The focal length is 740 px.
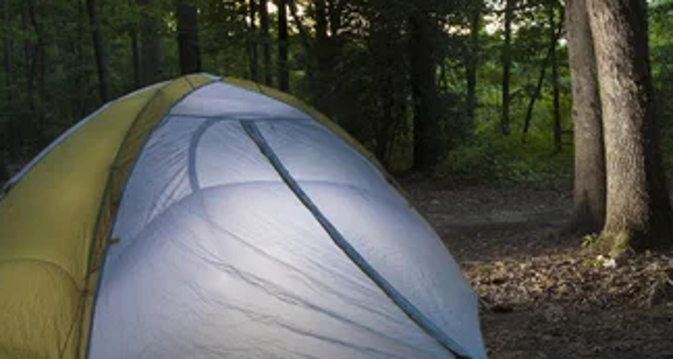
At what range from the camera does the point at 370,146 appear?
14500 mm

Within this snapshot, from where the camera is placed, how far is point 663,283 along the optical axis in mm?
4904

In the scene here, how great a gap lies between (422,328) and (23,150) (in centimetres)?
2829

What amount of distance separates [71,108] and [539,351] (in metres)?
28.9

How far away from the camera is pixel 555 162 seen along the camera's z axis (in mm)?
15128

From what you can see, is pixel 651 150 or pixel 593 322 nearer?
pixel 593 322

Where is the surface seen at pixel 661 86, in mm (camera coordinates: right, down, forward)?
(6506, -1875, 14201)

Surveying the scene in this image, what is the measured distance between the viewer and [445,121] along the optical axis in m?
14.3

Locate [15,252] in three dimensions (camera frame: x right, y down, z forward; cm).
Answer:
(-167, 38, 406)

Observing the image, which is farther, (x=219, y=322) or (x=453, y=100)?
(x=453, y=100)

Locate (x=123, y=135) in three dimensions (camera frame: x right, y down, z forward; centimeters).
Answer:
(-113, -23, 410)

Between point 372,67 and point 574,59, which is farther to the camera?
point 372,67

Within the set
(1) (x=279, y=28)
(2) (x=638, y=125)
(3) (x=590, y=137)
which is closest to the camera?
(2) (x=638, y=125)

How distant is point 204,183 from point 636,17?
3832mm

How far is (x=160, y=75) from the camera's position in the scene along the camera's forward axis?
53.5 feet

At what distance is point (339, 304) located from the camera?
3.83 m

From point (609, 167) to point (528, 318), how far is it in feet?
6.20

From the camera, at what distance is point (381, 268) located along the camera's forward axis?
3.99 m

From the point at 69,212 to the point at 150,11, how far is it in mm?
10580

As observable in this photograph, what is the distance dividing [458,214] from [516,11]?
7.99m

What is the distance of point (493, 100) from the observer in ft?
76.6

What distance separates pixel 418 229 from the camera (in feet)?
14.9

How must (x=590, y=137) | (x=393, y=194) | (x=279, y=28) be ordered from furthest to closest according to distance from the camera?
1. (x=279, y=28)
2. (x=590, y=137)
3. (x=393, y=194)
